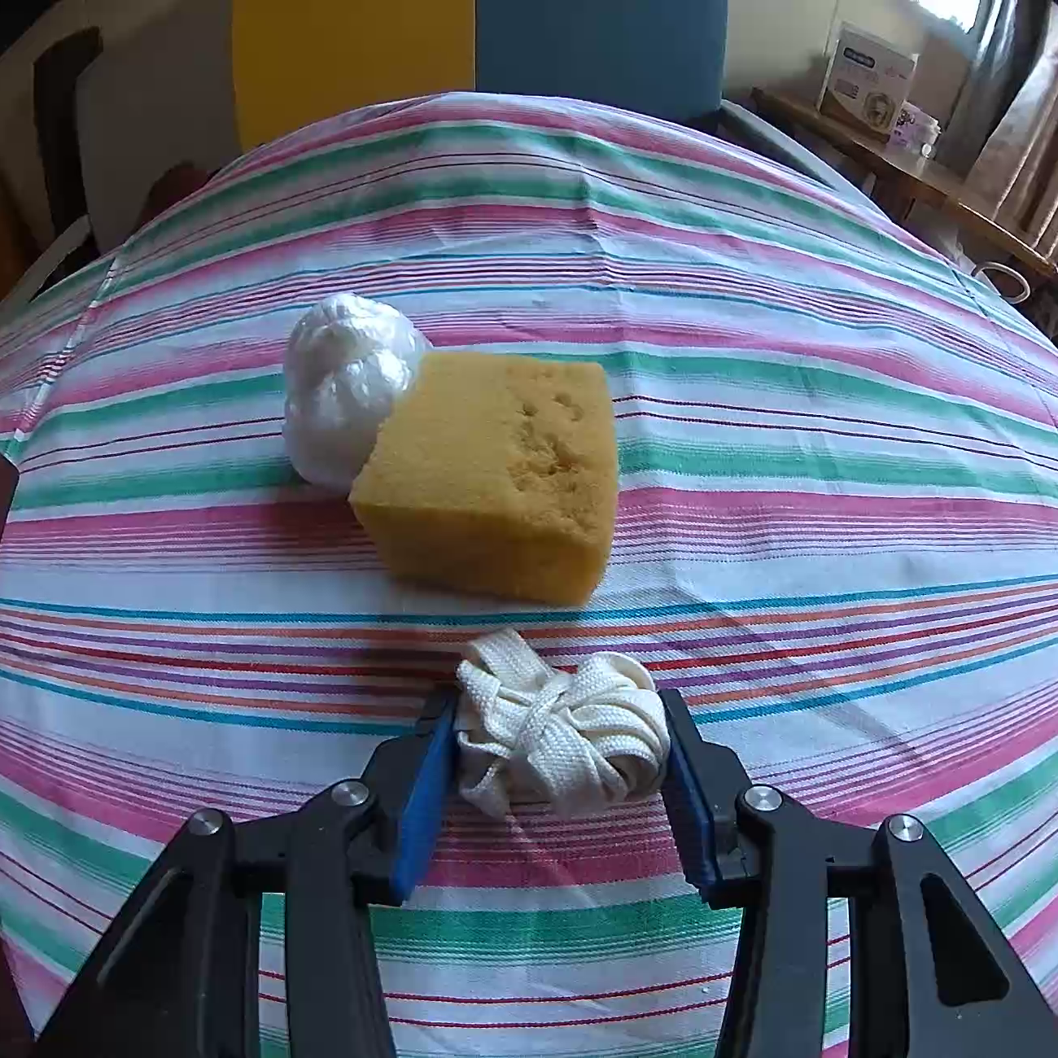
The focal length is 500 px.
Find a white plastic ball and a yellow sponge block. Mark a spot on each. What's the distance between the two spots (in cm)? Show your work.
White plastic ball: at (347, 382), depth ≈ 12.6 cm
Yellow sponge block: at (494, 481), depth ≈ 11.1 cm
Gap across the image ≈ 5.6 cm
Depth gap = 12.6 - 11.1 = 1.5 cm
Distance = sqrt(gap across the image^2 + depth gap^2) = sqrt(5.6^2 + 1.5^2) = 5.8 cm
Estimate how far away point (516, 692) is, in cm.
10.7
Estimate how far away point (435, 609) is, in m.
0.132
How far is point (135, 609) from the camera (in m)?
0.122
